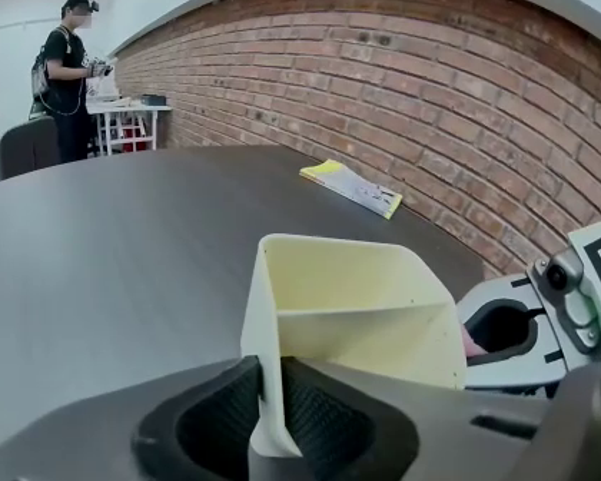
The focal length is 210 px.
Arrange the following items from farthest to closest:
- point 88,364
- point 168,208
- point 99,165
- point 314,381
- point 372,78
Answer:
point 372,78 > point 99,165 > point 168,208 > point 88,364 > point 314,381

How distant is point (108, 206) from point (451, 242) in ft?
2.476

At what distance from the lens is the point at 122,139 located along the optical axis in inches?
47.94

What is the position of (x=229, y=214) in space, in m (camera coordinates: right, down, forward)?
(-0.111, -0.043, 0.328)

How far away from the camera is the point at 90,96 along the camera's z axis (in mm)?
2201

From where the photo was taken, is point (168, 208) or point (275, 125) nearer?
point (168, 208)

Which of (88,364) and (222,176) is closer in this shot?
(88,364)

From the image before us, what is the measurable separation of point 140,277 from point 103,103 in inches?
79.88

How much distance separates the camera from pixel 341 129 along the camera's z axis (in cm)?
70.3

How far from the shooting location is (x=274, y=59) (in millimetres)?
755

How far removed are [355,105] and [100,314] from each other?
80.1 cm

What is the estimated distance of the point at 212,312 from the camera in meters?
0.183

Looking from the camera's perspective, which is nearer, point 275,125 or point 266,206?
point 266,206

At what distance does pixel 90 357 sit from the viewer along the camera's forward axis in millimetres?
109

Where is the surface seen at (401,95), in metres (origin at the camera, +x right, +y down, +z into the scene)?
(0.304, -0.423, 0.555)

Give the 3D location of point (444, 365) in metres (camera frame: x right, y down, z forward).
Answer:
(0.103, 0.085, 0.127)

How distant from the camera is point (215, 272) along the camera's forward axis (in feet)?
0.735

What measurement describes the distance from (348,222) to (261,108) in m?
0.765

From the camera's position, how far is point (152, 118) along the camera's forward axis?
1313 mm

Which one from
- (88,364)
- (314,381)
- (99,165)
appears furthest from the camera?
(99,165)

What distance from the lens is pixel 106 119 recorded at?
1.036m

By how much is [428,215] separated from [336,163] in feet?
1.069

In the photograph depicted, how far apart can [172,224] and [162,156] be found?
320 millimetres
